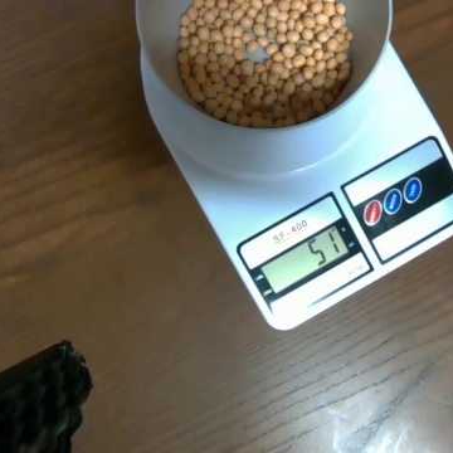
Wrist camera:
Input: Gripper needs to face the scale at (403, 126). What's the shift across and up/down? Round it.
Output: right by 0.08 m, up by 0.02 m
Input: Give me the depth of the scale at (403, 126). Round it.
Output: 0.25 m
